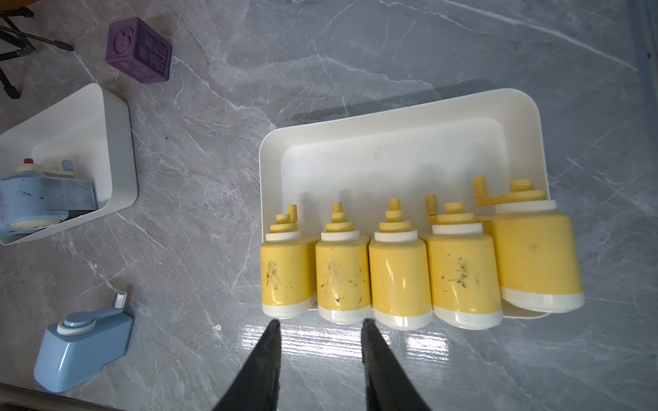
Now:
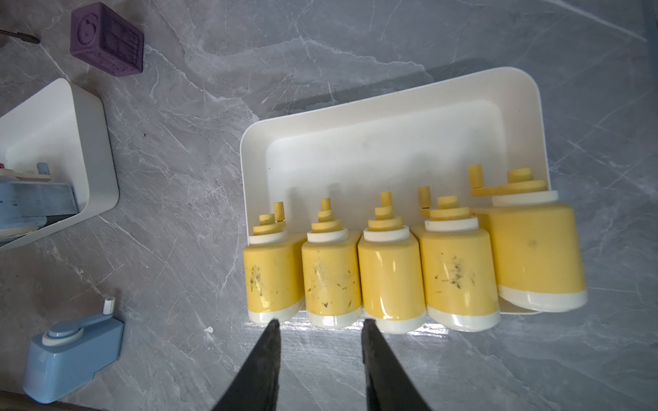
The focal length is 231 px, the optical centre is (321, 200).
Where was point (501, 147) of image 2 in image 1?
[503, 161]
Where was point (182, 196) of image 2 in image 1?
[199, 197]
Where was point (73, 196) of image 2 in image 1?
[93, 192]
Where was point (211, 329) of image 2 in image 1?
[219, 327]
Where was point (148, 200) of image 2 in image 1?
[165, 199]
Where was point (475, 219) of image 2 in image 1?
[479, 224]
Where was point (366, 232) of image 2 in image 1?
[377, 233]
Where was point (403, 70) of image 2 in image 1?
[413, 88]
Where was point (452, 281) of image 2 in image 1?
[458, 280]
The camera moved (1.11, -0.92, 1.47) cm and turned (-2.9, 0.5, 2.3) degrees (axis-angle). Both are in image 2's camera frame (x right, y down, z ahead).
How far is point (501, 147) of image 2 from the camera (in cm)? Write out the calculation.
Match in image 1: (503, 161)
Lens distortion: small
Corrected for the turn = (503, 161) rotated by (2.9, -0.5, -2.3) degrees = (500, 142)
Shift in y = 142 - 147 = -5 px, too small to triangulate
Depth ≈ 22.1 cm
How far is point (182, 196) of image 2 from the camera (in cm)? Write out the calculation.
Match in image 1: (199, 197)
Lens distortion: small
Corrected for the turn = (199, 197) rotated by (2.9, -0.5, -2.3) degrees = (196, 190)
Shift in x = 196 - 182 = 14 px
Pixels from centre = 196 - 321 = -125 px
Depth = (focal length · move right - pixels from centre · move ahead) / shift = (231 · 1.11 - (-125) · 1.47) / 14 = (256.41 - (-183.75)) / 14 = 440.16 / 14 = 31.4 cm
